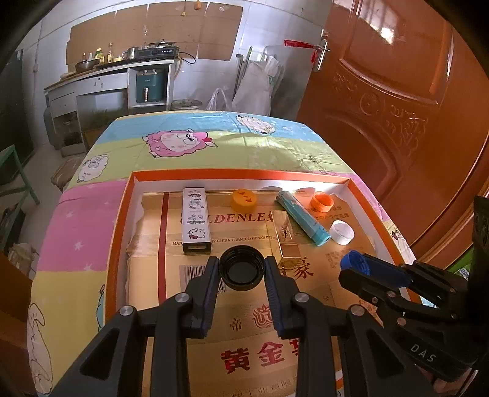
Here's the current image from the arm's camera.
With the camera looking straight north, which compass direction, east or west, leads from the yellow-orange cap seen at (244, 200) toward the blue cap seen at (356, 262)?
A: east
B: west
A
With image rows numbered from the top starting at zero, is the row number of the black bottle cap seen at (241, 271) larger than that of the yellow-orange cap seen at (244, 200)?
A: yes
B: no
A
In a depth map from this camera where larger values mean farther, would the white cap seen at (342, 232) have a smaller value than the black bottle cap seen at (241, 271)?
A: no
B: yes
A
